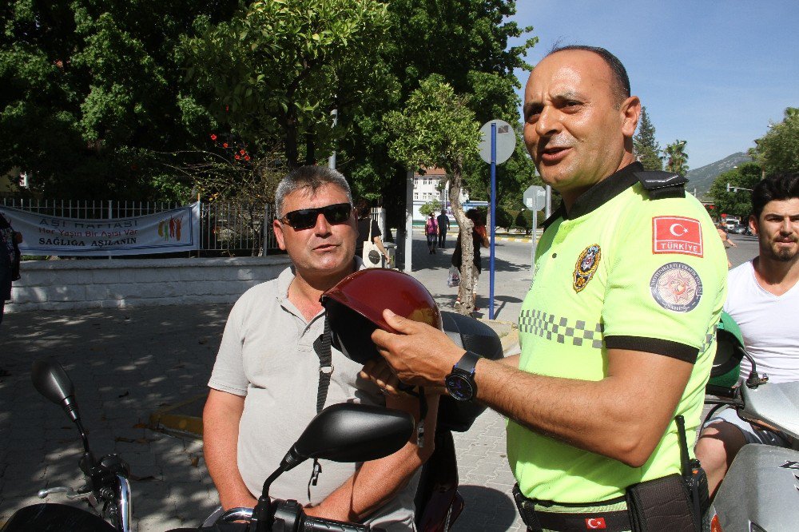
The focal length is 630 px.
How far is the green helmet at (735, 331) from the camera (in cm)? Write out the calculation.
Opposite edges: (730, 315), (719, 387)
Actual span: about 27.6 cm
Span in pixels = sqrt((730 - 719)^2 + (387 - 315)^2) = 73 px
Distance from the camera = focal length * actual span / span in pixels = 630 * 27.6 / 73 = 238.2 cm
